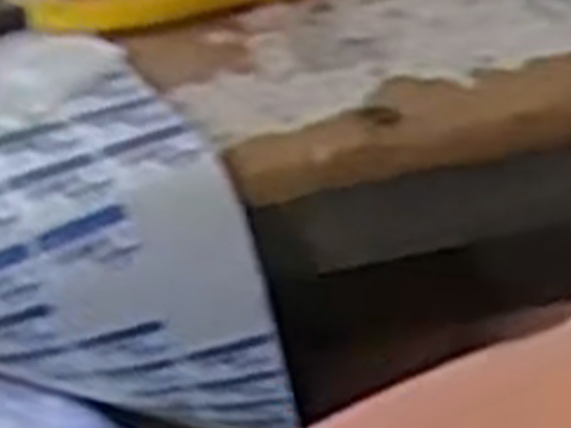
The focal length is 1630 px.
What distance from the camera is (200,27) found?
2.044 feet

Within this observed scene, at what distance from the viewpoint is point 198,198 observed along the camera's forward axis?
1.794ft

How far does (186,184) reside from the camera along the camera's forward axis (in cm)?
54.7

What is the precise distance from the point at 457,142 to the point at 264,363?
108 mm

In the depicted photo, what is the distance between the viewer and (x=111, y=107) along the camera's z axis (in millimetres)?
574

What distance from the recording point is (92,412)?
67.3cm

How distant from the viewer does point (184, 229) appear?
547 millimetres

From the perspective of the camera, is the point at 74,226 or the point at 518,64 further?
the point at 518,64

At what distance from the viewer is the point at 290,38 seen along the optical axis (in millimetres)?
631

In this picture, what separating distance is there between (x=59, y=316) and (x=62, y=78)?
0.095 meters

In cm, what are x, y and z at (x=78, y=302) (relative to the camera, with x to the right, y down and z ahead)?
(-7.0, 3.0, 54.8)

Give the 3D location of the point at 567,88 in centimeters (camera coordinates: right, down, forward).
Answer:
(10.1, -4.5, 59.9)

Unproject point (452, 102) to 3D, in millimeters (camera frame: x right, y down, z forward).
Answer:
(60, -40, 595)

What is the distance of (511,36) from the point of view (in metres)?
0.626

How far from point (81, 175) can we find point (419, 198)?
0.392ft

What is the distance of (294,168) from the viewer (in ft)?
1.847

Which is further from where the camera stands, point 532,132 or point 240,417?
point 240,417

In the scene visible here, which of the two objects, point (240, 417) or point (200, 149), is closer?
point (200, 149)

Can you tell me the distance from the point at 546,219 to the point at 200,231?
137 mm

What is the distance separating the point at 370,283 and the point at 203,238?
0.080 metres

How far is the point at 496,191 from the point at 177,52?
13.0 centimetres
